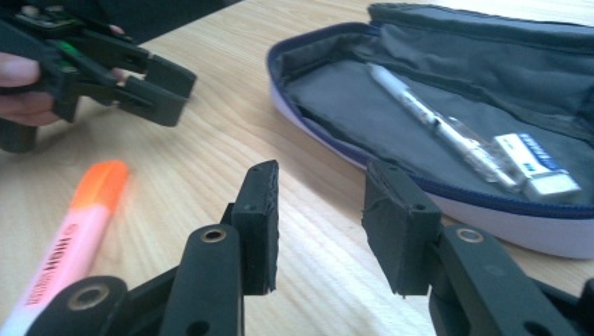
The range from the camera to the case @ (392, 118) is 20.8 centimeters.
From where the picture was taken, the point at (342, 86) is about 23.9 centimeters away.
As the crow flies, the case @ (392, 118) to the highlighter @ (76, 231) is 20.7 centimeters.
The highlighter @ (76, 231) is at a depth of 17.2 centimeters.
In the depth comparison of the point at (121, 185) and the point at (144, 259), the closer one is the point at (144, 259).
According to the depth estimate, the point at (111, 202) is 19.5 centimeters from the camera.
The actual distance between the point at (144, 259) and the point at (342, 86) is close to 18.1 centimeters.
